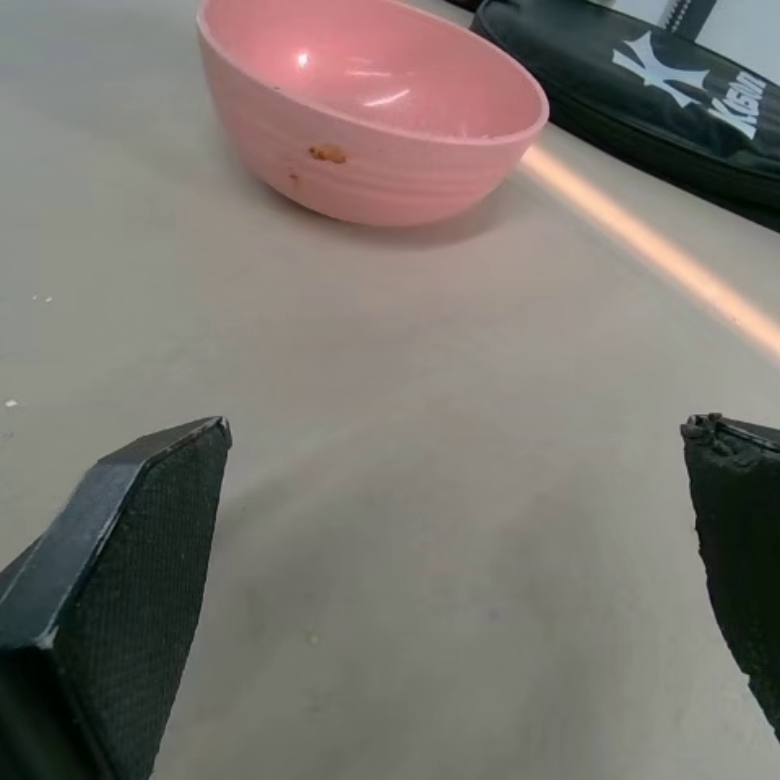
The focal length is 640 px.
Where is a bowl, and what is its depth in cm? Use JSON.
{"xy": [397, 147], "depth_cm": 20.3}
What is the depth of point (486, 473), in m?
0.179
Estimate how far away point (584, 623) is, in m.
0.148
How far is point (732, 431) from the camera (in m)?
0.089
